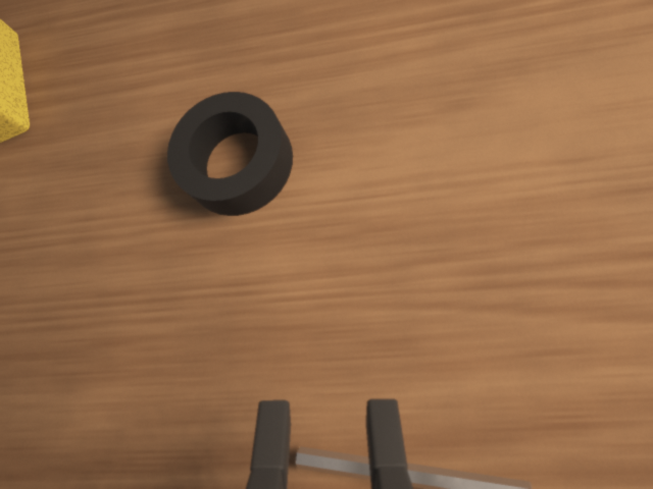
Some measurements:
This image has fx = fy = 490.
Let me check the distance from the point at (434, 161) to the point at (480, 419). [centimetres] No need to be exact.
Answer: 10 centimetres
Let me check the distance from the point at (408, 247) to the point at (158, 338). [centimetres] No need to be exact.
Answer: 11 centimetres
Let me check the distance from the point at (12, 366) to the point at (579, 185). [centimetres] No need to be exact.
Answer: 26 centimetres
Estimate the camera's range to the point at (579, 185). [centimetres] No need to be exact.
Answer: 20 centimetres
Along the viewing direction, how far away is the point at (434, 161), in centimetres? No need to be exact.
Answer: 21 centimetres
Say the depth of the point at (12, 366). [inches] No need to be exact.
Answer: 9 inches
